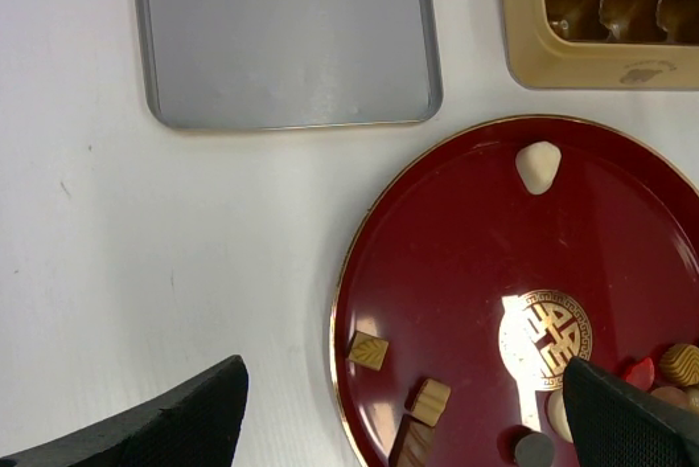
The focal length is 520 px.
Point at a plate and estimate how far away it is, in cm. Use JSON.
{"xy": [616, 265], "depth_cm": 37.5}
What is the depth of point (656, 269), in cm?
38.2
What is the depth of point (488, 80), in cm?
36.6
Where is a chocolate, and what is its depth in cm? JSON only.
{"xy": [412, 443], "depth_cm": 32.1}
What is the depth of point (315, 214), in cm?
33.5
